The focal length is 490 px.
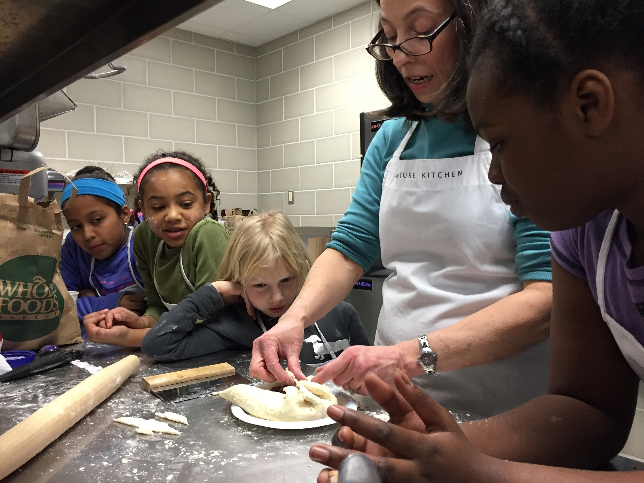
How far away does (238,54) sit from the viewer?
364 cm

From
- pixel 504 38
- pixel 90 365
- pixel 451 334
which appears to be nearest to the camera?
pixel 504 38

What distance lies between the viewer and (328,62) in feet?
10.6

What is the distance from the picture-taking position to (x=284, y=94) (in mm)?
3553

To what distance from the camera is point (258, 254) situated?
1390mm

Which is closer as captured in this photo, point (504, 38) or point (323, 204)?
point (504, 38)

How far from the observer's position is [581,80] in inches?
16.6

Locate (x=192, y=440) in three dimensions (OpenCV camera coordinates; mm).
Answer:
(-204, 314, 769)

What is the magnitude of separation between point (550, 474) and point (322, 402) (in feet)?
1.37

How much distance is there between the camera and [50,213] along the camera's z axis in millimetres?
1316

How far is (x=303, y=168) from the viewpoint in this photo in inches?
136

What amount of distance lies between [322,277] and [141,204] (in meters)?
0.93

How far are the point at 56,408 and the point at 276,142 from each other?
3.03 m

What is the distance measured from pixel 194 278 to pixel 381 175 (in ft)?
2.50

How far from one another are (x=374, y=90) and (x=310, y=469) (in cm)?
262

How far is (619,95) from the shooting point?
419 millimetres

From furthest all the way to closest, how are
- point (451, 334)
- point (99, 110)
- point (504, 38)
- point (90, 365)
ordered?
1. point (99, 110)
2. point (90, 365)
3. point (451, 334)
4. point (504, 38)

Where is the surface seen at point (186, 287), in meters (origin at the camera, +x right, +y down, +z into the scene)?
(-0.45, 0.15, 1.61)

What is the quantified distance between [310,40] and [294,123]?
57cm

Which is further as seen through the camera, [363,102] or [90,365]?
[363,102]

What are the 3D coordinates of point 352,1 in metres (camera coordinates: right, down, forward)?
(0.19, -1.47, 2.99)

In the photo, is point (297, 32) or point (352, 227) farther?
point (297, 32)

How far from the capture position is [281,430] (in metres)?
0.81
